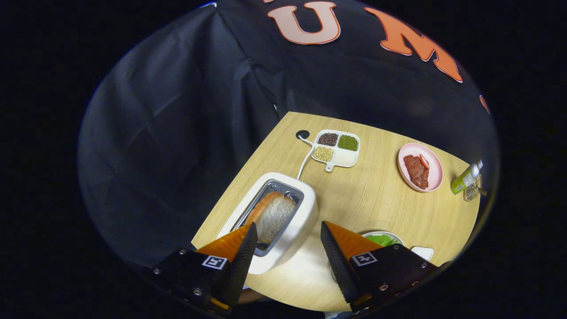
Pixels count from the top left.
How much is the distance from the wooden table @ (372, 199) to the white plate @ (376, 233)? 11.5 cm
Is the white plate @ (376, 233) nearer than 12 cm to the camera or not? no
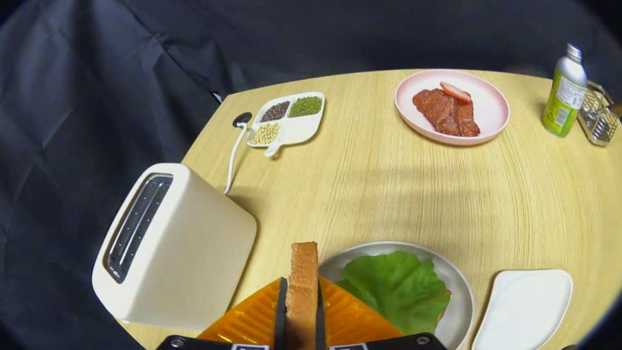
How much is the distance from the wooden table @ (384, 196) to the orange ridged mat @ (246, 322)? 26.9 cm
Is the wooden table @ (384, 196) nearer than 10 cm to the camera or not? no
